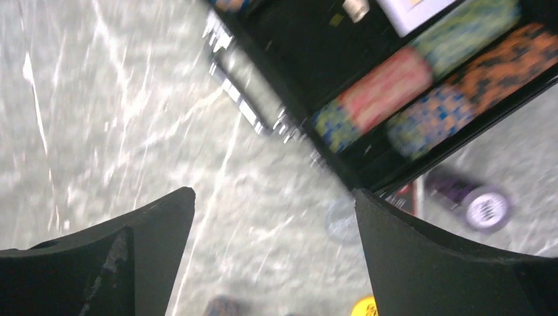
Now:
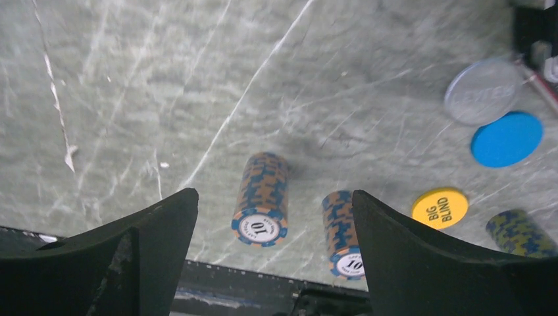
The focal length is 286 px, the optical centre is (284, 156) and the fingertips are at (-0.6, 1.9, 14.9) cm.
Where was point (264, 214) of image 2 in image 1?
out of view
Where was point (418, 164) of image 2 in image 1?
[335, 280]
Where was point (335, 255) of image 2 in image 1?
out of view
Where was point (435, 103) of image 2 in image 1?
[322, 233]
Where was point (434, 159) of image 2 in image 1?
[346, 273]
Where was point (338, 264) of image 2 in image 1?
out of view
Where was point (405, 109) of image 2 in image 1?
[303, 241]
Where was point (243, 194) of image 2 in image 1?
out of view
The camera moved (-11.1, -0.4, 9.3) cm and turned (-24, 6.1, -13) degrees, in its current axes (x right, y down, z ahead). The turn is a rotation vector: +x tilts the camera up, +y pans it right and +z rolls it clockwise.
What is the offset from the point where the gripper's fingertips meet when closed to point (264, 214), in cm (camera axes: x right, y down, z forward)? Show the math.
In image 1: out of view, so can't triangulate
Estimated depth ≈ 19.4 cm
Right of the camera = (x - centre x) * depth / focal length = (264 - 284) * 19.4 / 286 = -1.4 cm
Down from the camera = (y - centre y) * depth / focal length = (214 - 156) * 19.4 / 286 = 3.9 cm
From the fingertips = (right, down, depth) - fingertips = (-1.4, 3.9, 19.4) - (-0.6, 1.9, 14.9) = (-0.8, 2.0, 4.5) cm
If I closed now, would that point be between the fingertips? no
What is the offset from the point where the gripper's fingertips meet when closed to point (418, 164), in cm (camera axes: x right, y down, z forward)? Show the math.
In image 1: (335, 280)
Lens distortion: small
Without the rotation = (335, 280) rotated by (24, -6.1, 13) degrees = (287, 158)
Parallax in x = 287 - 418 = -131 px
Pixels from centre = 287 - 284 = 3 px
Depth = (focal length * move right - pixels from centre * move ahead) / parallax = (286 * (-11.1) - 3 * 9.3) / (-131) = (-3174.6 - 27.9) / (-131) = -3202.5 / (-131) = 24.4 cm
Right of the camera = (x - centre x) * depth / focal length = (418 - 284) * 24.4 / 286 = 11.4 cm
Down from the camera = (y - centre y) * depth / focal length = (164 - 156) * 24.4 / 286 = 0.7 cm
From the fingertips = (right, down, depth) - fingertips = (11.4, 0.7, 24.4) - (-0.6, 1.9, 14.9) = (12.0, -1.2, 9.5) cm
If I closed now, would that point be between the fingertips? no
